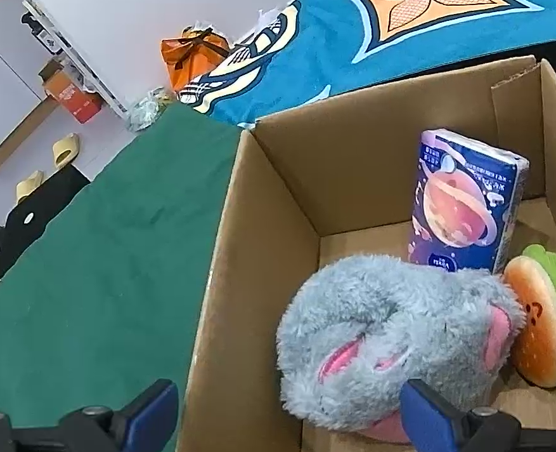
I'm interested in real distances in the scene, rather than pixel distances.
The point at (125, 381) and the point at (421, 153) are 25.6 cm apart.
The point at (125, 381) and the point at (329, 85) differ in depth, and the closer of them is the point at (125, 381).
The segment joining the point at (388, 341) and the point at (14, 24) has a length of 253.7 cm.
